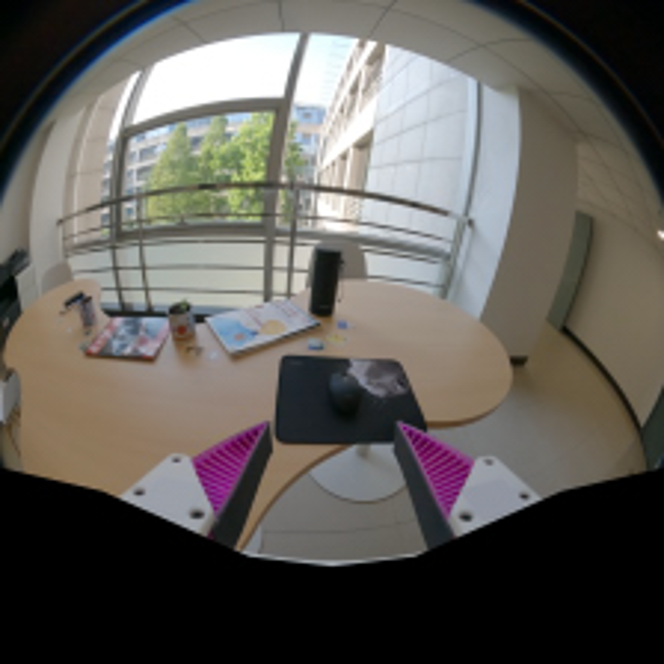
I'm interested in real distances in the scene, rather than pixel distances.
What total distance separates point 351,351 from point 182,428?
17.66 inches

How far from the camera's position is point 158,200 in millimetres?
1475

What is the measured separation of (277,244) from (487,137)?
1.995 metres

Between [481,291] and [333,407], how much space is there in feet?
5.672

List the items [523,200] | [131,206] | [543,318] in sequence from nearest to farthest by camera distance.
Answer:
[523,200], [131,206], [543,318]

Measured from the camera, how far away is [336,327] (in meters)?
0.773

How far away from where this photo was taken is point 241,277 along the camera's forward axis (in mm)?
1919

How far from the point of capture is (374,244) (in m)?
1.973

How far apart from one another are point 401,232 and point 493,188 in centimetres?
87.1

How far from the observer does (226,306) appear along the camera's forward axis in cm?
203.1

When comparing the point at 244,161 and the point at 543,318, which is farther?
the point at 543,318

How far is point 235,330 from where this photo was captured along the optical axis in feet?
2.187

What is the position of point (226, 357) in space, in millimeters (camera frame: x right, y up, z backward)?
(-255, -62, -588)

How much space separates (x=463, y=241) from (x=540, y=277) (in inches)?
30.31

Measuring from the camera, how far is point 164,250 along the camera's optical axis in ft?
5.565

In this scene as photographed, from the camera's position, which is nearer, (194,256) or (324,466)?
(324,466)

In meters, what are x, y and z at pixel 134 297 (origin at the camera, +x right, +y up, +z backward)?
(-1.826, 0.308, -1.859)

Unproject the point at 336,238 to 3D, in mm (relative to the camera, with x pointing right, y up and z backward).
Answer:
(30, 709, -1903)

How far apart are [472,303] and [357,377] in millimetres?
1663

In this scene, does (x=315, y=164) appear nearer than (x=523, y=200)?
No

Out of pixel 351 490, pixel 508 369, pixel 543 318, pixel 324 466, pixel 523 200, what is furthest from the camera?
pixel 543 318

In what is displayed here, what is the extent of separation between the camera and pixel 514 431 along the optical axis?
1.371m

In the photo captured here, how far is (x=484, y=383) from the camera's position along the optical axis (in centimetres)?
61.5
